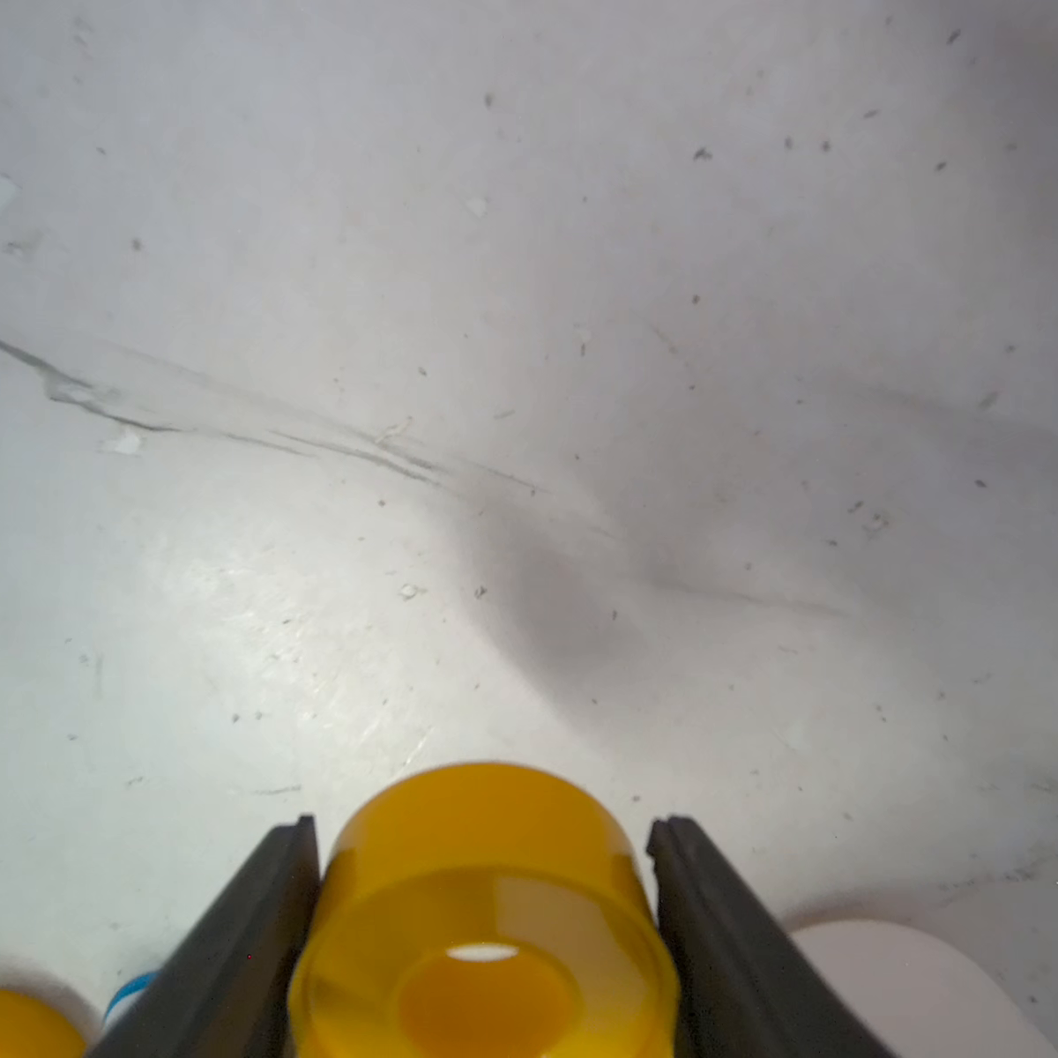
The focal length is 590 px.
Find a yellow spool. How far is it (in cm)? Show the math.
Position in the image: (543, 916)
Endpoints: (316, 911), (650, 911)
Apparent span = 650 - 316 = 334 px
True span ~ 4.5 cm
Depth = focal length * true span / apparent span = 590 * 4.5 / 334 = 7.9 cm
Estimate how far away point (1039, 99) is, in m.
0.12
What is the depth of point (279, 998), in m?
0.08
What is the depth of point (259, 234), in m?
0.13
